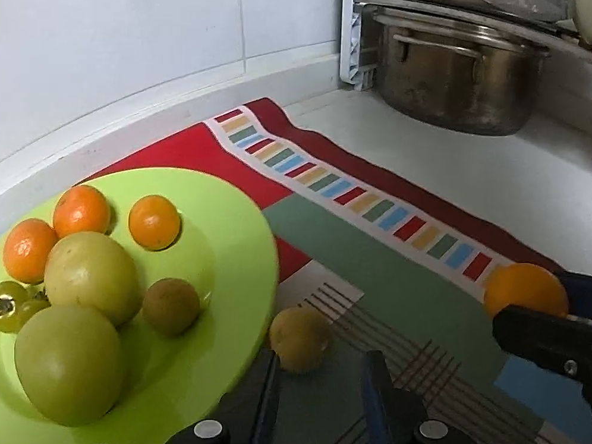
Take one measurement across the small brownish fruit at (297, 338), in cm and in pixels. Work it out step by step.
Real size ~ 2.5 cm
Edge pixels: (270, 325), (325, 352)
Apparent size = sqrt((325 - 270)**2 + (352 - 325)**2) = 61 px
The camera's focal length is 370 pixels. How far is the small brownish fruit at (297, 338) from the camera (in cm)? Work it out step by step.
Distance from the camera = focal length * real size / apparent size = 370 * 2.5 / 61 = 15.2 cm
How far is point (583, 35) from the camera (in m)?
0.217
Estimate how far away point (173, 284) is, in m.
0.155
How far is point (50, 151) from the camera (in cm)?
22.2
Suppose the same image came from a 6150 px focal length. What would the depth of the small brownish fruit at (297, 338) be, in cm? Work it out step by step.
Distance from the camera = focal length * real size / apparent size = 6150 * 2.5 / 61 = 252.0 cm
